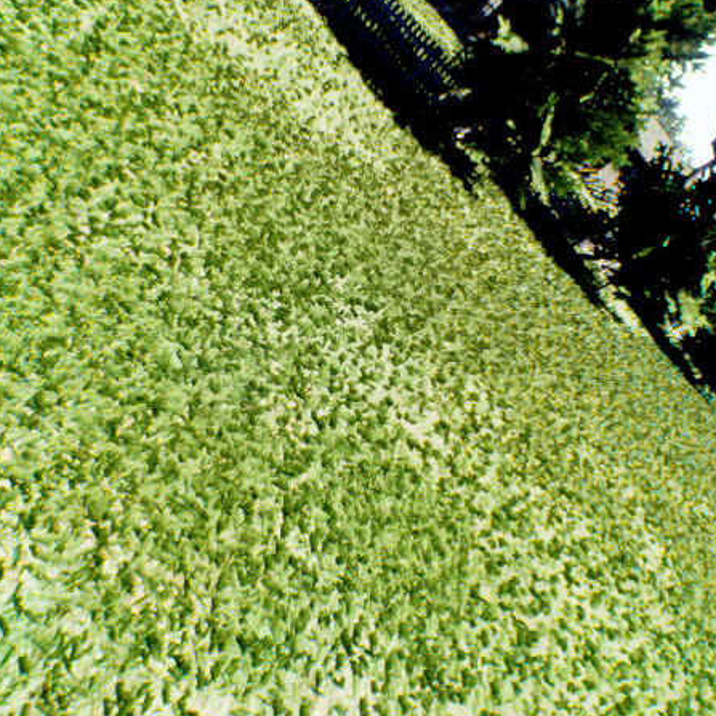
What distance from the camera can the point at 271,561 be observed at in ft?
11.2

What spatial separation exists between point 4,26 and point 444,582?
5990mm

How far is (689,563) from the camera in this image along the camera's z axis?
373 inches

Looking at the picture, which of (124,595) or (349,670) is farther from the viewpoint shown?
(349,670)

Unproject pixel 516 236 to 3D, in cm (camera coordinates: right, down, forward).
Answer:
(418, -330, 1356)

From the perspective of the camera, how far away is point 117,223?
12.6 feet

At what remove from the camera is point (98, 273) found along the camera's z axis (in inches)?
137

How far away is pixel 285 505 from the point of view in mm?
3708

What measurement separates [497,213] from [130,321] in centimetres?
1161

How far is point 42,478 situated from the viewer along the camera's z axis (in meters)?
2.64

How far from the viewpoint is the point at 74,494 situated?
2742 mm

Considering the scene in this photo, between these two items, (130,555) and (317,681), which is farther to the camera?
(317,681)

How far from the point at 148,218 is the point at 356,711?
12.6 feet

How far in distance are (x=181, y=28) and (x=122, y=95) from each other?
214 cm

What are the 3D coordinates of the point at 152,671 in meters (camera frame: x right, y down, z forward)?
(-1.03, 1.55, 2.68)

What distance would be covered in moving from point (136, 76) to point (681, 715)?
923 centimetres

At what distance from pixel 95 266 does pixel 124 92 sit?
7.44ft

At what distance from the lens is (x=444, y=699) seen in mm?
3913

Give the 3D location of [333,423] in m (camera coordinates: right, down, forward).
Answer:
(-0.22, 0.54, 4.50)

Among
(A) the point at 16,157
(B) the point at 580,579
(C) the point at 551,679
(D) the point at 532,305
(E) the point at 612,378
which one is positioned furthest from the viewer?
(E) the point at 612,378

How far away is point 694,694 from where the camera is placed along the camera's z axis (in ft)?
23.0

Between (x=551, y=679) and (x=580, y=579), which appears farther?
(x=580, y=579)

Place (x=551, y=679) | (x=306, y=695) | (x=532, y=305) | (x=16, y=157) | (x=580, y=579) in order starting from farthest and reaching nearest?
(x=532, y=305)
(x=580, y=579)
(x=551, y=679)
(x=16, y=157)
(x=306, y=695)
